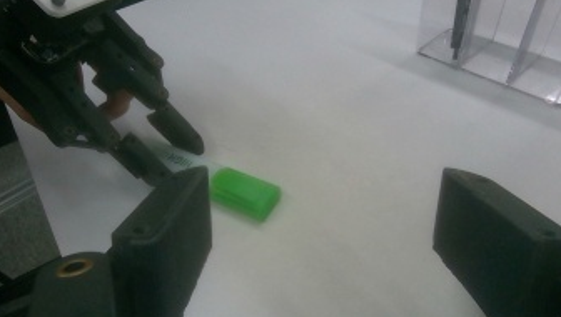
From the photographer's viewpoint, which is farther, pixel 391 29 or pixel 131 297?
pixel 391 29

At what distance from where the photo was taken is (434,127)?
25.8 centimetres

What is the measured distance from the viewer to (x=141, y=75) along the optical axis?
0.776ft

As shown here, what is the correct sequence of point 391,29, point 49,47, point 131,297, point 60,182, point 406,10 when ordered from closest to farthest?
point 131,297 → point 49,47 → point 60,182 → point 391,29 → point 406,10

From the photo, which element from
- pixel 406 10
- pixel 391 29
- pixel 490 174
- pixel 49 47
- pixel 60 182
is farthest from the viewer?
pixel 406 10

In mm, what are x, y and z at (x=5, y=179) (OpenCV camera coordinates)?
(-995, 76, 1327)

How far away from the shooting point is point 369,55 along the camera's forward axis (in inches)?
13.12

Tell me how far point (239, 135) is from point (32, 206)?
124.5cm

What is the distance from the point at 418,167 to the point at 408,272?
0.076 metres

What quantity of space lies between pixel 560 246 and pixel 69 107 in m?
0.223

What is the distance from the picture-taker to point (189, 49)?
381 millimetres

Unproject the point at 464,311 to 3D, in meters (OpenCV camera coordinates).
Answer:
(0.089, 0.073, 0.169)

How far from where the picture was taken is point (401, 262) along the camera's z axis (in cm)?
19.1

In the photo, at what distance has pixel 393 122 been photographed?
0.267 meters

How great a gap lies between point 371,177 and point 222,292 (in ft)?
0.378

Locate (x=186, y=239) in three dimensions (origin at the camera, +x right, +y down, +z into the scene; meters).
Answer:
(-0.021, 0.018, 0.080)

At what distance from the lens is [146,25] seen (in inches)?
17.06

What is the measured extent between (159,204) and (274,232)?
0.465ft

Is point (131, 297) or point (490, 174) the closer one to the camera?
point (131, 297)

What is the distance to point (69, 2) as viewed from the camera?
16.7 centimetres

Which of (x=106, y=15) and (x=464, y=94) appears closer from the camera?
(x=106, y=15)

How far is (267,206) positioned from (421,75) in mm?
181

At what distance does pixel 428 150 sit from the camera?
0.243 metres
